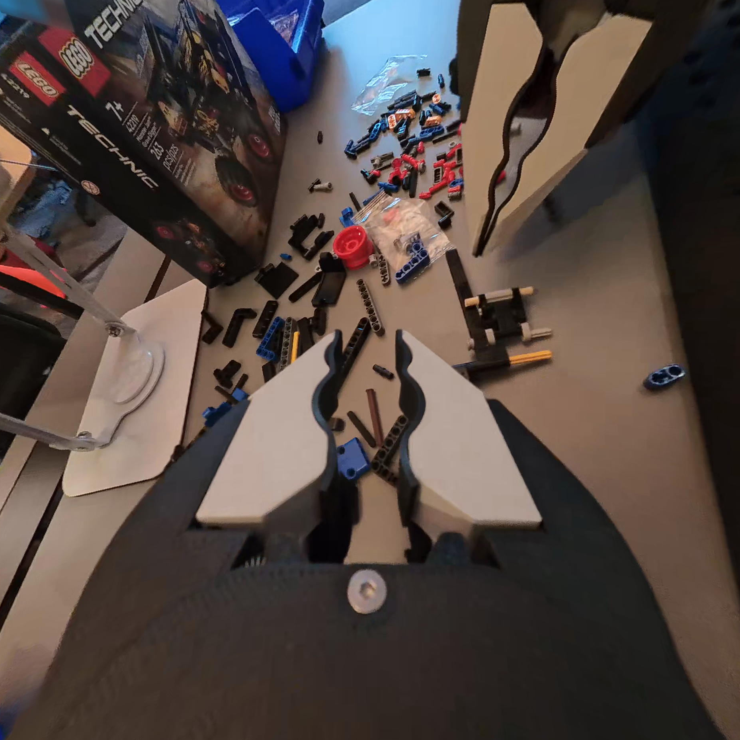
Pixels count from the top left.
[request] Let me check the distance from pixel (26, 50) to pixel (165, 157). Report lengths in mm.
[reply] It's about 77 mm.
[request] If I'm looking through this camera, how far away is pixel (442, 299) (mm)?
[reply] I'd estimate 230 mm.
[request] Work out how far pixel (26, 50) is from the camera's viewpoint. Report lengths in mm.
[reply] Approximately 180 mm.
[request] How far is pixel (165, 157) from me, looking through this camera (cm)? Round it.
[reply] I'd say 25 cm.
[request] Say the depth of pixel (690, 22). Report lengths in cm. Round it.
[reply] Maybe 12 cm.
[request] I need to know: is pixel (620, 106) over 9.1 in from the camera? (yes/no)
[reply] No.
